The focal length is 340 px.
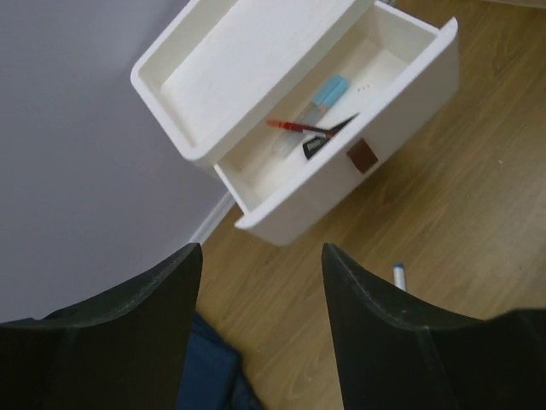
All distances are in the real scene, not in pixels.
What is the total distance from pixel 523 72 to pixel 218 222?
1.764ft

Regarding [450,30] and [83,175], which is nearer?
[450,30]

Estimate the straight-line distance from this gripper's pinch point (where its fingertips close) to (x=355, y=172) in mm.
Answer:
213

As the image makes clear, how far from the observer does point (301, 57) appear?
1.080 ft

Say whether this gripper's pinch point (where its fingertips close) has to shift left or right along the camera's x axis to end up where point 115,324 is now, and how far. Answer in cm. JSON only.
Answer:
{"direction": "left", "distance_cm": 2.7}

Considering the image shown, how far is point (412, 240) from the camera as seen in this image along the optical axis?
1.503 ft

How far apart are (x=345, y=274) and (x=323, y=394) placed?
414 mm

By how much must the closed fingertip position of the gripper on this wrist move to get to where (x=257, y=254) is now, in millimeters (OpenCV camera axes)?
(-25, 59, 429)

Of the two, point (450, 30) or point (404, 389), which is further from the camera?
point (450, 30)

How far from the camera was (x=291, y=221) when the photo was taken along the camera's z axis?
1.109 ft

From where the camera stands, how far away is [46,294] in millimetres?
538

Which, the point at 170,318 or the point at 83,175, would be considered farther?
the point at 83,175

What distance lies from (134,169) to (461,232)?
0.48 m

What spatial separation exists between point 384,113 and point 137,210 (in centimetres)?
43.3

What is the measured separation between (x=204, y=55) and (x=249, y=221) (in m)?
0.25

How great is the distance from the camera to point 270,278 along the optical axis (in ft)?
1.80

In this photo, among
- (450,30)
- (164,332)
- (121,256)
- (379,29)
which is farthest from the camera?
(121,256)

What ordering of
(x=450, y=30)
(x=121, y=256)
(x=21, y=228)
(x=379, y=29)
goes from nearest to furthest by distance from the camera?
1. (x=450, y=30)
2. (x=379, y=29)
3. (x=21, y=228)
4. (x=121, y=256)

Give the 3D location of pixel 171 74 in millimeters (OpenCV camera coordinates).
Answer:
(-142, -183, 453)

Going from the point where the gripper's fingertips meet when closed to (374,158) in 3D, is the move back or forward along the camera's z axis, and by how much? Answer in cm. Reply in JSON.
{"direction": "forward", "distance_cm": 17.4}

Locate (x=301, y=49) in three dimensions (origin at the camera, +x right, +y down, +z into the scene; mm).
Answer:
(26, -158, 331)

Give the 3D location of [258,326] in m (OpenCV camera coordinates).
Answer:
(-0.026, 0.187, 0.530)

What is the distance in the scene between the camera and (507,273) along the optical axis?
1.283ft

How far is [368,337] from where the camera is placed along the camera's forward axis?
3.14 inches

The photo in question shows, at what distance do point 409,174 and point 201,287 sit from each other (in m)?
0.41

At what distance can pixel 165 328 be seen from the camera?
0.10 m

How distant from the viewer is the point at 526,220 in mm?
399
